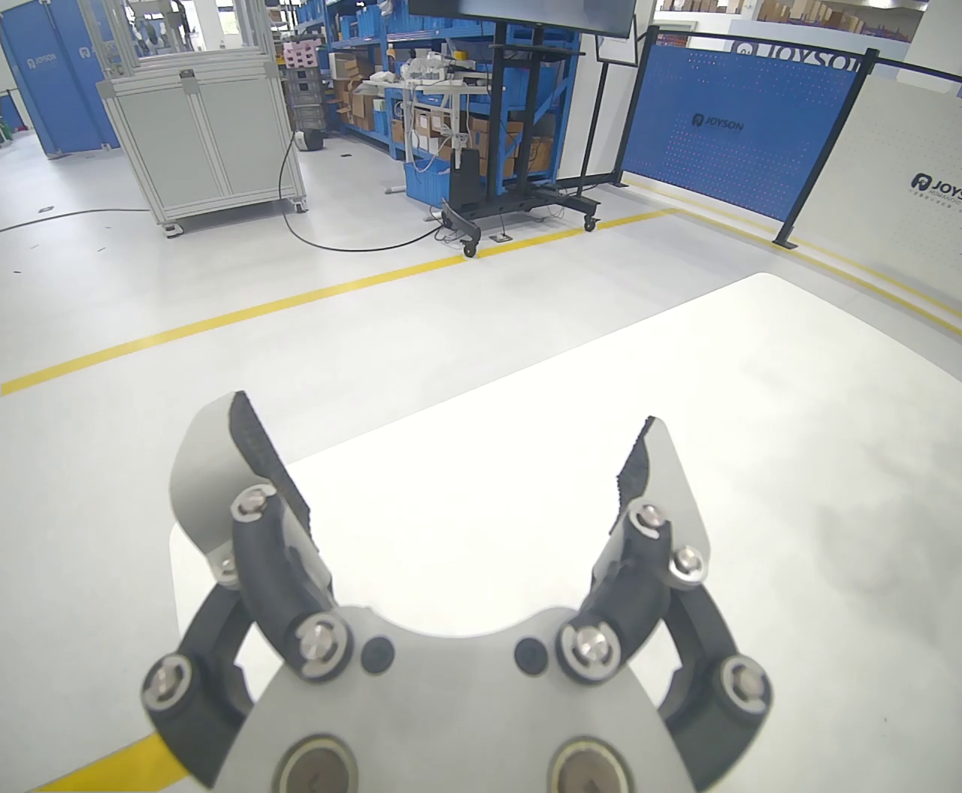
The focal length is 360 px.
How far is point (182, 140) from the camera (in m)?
1.95
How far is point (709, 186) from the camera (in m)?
2.69
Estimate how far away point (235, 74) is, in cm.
192.8
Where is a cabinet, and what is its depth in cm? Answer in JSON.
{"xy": [201, 135], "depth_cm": 199.7}
